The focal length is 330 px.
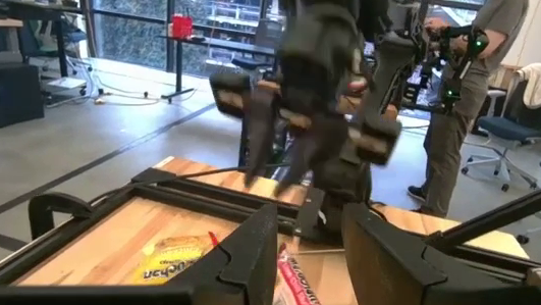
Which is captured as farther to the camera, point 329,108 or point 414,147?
point 414,147

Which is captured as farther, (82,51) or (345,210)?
(82,51)

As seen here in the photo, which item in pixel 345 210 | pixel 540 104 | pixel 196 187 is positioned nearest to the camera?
pixel 345 210

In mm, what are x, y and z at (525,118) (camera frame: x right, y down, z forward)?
(2322, -308, 2892)

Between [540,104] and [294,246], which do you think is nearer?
[294,246]

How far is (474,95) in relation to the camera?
5.345 ft

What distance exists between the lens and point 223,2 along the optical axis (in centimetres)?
450.8

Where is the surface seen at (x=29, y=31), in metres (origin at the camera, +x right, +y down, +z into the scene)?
(-2.767, -1.390, 3.910)

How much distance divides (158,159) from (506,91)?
3266 millimetres

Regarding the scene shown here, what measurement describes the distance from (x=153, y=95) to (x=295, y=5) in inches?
176.39

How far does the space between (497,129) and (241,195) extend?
3.113m

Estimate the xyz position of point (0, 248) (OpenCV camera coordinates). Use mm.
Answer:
(-1306, 465, 1625)

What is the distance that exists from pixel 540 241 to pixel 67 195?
8.728ft

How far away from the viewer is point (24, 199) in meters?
2.025

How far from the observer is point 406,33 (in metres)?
0.535

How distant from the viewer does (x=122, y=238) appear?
0.502 m

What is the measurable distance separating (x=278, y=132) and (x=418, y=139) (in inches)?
153.73

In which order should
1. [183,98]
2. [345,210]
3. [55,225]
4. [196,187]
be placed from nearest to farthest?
[345,210] < [55,225] < [196,187] < [183,98]

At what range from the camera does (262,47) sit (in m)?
4.509

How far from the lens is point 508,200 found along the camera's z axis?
102.40 inches

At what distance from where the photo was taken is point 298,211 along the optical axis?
0.594 metres

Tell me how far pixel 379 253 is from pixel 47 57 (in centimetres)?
510.9

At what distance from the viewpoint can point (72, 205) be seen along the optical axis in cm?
50.7
